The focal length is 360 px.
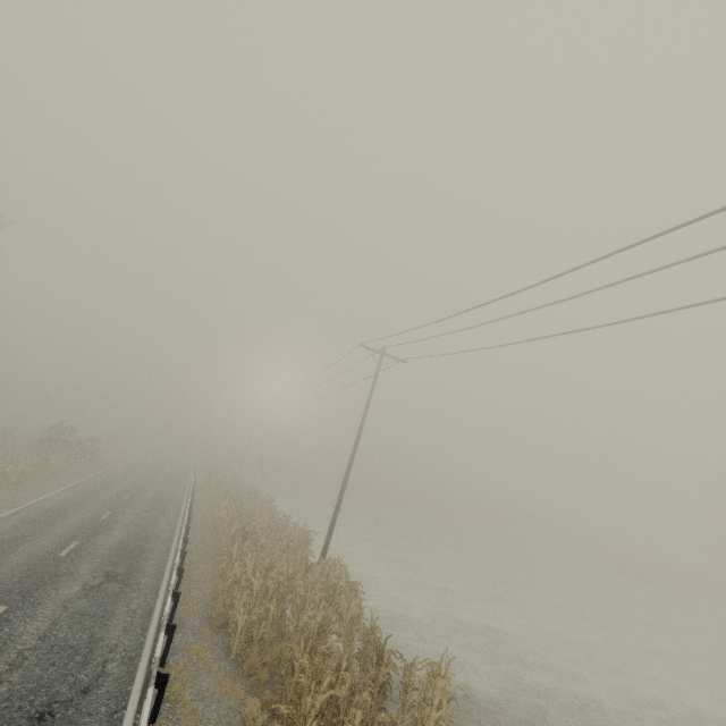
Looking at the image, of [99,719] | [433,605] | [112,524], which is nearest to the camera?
[99,719]

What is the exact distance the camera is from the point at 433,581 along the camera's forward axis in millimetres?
24109

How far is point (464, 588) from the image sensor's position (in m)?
24.3

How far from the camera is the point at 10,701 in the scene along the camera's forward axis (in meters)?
6.65

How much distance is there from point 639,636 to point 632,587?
20340mm

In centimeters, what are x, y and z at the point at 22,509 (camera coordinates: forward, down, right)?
(1744, 706, -1637)

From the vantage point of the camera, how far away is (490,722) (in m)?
10.1

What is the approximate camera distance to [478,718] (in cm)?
1016

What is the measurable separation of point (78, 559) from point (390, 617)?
12.5 meters

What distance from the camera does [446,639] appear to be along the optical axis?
15062 millimetres

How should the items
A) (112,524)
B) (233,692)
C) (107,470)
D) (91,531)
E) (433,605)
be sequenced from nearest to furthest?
(233,692) → (91,531) → (112,524) → (433,605) → (107,470)

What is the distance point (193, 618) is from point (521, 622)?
17510 mm

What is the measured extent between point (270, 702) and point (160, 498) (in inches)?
867

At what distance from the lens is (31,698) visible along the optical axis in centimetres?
683

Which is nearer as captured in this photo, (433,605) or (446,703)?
(446,703)

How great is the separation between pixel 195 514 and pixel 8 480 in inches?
437

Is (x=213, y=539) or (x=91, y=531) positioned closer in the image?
(x=91, y=531)

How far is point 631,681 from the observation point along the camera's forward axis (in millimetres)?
15398

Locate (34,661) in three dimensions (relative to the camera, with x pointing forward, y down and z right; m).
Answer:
(7.74, 6.38, -7.00)

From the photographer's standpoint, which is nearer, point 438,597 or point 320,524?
point 438,597
